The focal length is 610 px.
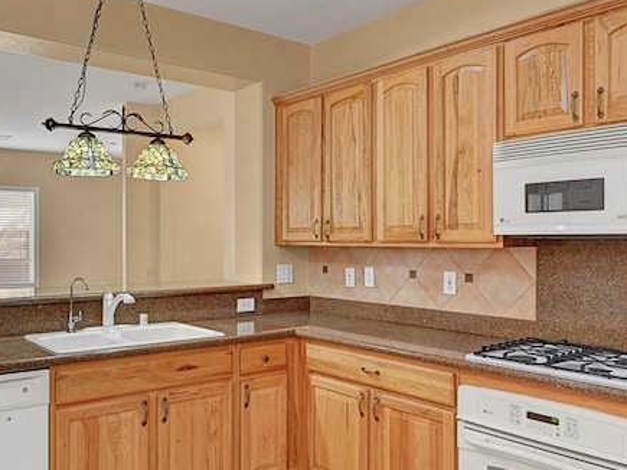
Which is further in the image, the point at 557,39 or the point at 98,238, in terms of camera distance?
the point at 98,238

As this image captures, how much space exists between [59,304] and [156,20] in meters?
1.61

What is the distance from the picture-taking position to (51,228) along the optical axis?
8.03m

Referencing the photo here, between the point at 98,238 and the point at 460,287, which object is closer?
the point at 460,287

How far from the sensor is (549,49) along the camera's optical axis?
2492 millimetres

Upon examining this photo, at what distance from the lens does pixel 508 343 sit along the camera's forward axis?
2675 mm

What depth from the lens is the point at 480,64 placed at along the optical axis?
2.72 m

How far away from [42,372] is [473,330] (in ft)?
6.62

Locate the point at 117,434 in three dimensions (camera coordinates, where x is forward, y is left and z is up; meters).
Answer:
(2.60, 0.86, -0.87)

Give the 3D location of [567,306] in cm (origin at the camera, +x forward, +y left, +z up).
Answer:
(273, -112, -32)

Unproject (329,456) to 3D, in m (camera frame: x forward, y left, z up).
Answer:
(3.02, -0.08, -1.11)

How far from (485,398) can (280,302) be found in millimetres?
1767

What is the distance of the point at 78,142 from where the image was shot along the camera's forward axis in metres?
2.55

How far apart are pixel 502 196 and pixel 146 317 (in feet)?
6.27

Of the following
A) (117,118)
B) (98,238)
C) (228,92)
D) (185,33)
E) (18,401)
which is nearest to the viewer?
(18,401)

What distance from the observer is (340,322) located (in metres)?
3.50

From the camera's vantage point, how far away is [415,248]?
332cm

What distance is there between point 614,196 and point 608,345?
27.6 inches

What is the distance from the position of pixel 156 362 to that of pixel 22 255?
6050 mm

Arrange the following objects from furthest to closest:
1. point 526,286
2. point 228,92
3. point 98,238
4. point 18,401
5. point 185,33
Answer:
1. point 98,238
2. point 228,92
3. point 185,33
4. point 526,286
5. point 18,401

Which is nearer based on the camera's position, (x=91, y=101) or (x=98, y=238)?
(x=91, y=101)

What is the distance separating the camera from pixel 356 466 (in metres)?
2.87

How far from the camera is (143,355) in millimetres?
2675
